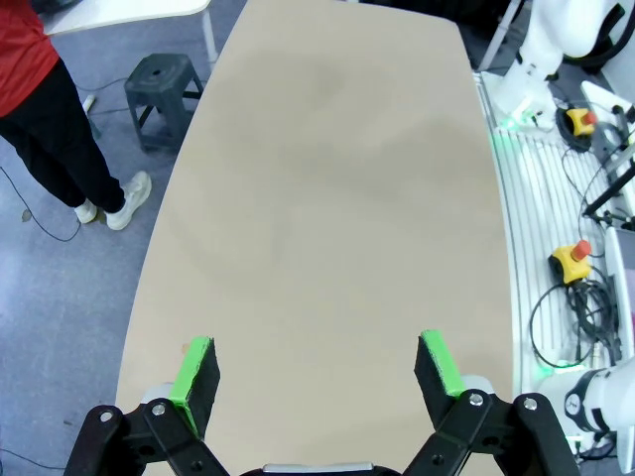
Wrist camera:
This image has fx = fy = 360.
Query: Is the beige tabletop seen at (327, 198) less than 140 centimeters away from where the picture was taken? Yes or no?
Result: yes
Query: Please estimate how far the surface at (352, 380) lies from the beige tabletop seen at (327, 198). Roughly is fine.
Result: 29 centimeters
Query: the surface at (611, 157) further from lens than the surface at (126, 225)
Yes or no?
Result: no
